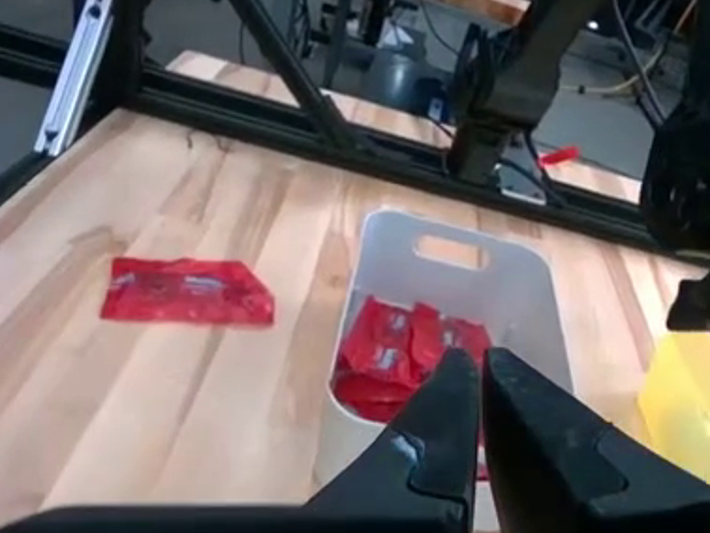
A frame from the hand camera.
Which side, right or left, should the arm veer to avoid clipping the white bin at column 496, row 293? Format: JSON Answer: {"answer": "left"}
If the robot turns its camera a little to the right, does the white bin at column 496, row 293 move toward the middle of the view? Format: JSON Answer: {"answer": "yes"}
Suppose the image is mirrored so that its top and bottom trade places. Is the red packet at column 196, row 291 then on the left or right side? Format: JSON Answer: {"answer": "left"}
